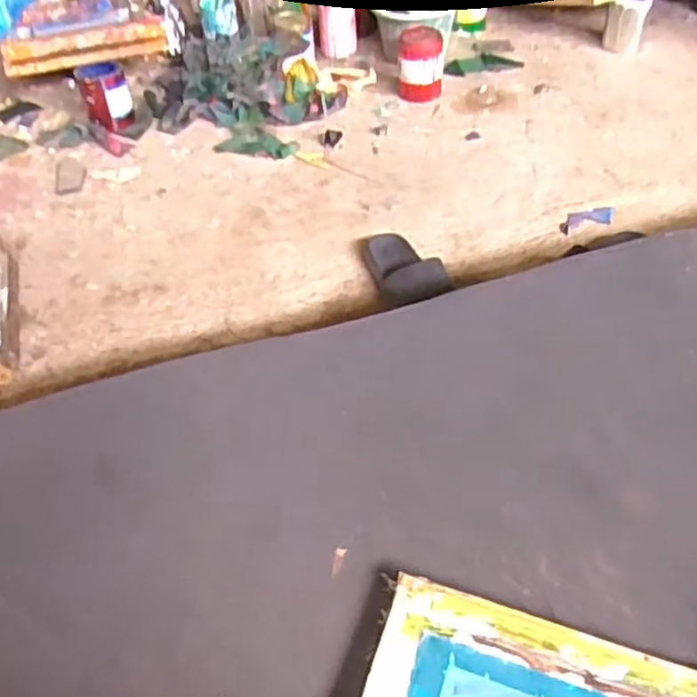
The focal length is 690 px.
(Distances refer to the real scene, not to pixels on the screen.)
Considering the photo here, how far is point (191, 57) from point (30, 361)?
0.915 m

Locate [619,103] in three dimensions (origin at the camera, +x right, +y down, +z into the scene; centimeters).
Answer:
(61.4, -55.6, 155.5)

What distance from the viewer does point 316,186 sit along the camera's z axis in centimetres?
141.2

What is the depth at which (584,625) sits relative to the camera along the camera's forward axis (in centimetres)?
62.3

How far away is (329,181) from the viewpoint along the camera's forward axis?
1425mm

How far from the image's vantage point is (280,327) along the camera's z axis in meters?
1.145

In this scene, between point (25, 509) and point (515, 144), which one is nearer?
point (25, 509)

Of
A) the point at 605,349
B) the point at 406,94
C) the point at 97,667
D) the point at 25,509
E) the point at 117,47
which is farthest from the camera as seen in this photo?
the point at 406,94

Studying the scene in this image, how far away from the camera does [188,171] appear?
146.1cm

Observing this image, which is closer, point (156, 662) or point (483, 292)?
point (156, 662)

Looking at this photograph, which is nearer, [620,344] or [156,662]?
[156,662]

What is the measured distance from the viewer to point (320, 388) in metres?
0.843

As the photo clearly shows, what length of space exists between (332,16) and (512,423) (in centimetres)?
134.7

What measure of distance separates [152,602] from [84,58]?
1284 mm

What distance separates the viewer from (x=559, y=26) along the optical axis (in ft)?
5.972

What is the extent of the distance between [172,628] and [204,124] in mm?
1208

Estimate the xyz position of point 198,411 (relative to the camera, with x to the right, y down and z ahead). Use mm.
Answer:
(-187, 78, 854)

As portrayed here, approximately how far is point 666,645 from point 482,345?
15.61 inches

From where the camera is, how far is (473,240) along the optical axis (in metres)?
1.281

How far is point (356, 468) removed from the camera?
2.546 feet

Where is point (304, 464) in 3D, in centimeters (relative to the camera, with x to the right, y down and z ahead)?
(-5.1, 13.4, 79.4)

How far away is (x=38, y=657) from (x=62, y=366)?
1.788 feet

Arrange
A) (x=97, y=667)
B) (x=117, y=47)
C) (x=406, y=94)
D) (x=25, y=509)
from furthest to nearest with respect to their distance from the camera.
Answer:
1. (x=406, y=94)
2. (x=117, y=47)
3. (x=25, y=509)
4. (x=97, y=667)
